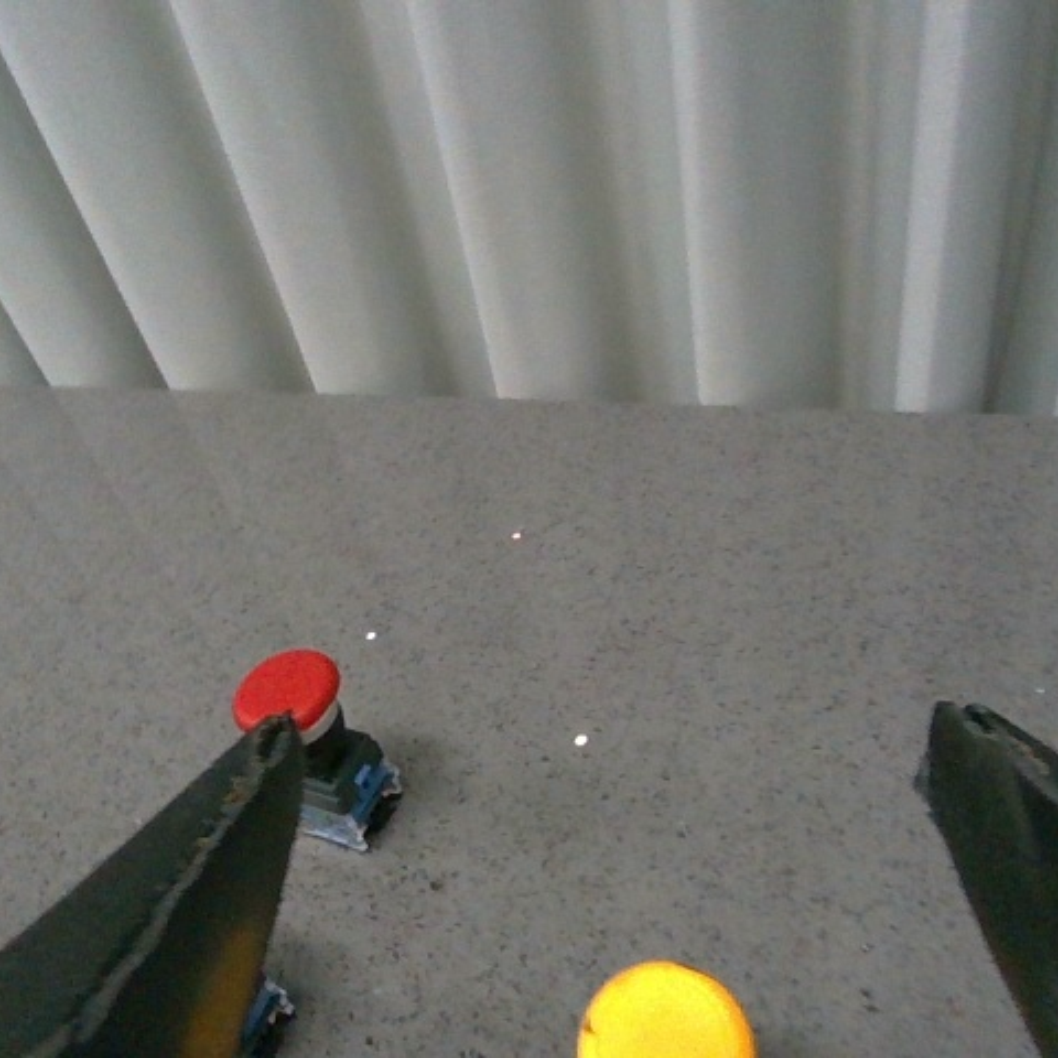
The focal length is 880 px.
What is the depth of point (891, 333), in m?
0.512
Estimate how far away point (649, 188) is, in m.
0.520
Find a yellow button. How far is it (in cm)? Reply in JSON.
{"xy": [662, 1008], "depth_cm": 19.8}
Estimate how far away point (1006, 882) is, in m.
0.085
